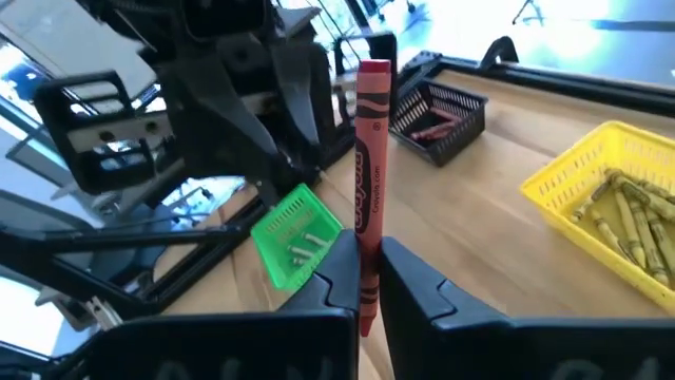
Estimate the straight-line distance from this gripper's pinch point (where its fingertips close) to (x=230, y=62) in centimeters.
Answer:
13.1

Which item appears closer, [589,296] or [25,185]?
[589,296]

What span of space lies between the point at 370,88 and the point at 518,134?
43.9 centimetres

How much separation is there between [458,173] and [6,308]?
3055 millimetres

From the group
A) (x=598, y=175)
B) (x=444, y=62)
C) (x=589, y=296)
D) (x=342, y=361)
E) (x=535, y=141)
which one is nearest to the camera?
(x=342, y=361)

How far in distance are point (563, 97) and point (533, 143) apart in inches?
3.37

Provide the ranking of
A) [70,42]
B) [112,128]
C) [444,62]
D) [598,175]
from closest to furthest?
[112,128]
[598,175]
[444,62]
[70,42]

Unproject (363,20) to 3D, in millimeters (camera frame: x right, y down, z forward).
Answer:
(143, -1247, 2507)

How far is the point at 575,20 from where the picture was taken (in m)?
1.944

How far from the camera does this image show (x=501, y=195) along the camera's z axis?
1.338ft

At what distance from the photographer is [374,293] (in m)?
0.098

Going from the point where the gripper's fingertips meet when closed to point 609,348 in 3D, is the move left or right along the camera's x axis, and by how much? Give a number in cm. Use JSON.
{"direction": "right", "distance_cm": 1.8}

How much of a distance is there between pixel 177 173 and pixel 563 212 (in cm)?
90.5

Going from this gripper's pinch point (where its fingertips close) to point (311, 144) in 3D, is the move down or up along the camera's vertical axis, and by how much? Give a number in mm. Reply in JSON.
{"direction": "up", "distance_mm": 36}

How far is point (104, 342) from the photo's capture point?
0.035 metres

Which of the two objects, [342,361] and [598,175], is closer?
[342,361]

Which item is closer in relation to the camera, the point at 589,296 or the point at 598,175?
the point at 589,296

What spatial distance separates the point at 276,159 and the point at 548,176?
30.6 cm

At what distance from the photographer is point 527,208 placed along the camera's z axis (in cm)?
38.0

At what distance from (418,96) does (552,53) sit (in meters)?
1.750

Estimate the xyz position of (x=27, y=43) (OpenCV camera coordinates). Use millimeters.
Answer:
(-2037, -943, 2188)

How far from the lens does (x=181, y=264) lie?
65.8 cm

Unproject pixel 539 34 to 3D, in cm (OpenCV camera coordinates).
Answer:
(117.9, -94.1, 204.6)

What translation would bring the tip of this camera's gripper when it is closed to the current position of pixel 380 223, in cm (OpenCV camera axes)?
(0.0, -0.9, -1.4)

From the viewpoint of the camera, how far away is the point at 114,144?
17.8cm

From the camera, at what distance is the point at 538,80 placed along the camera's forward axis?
483 mm

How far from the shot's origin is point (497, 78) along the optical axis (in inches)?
21.59
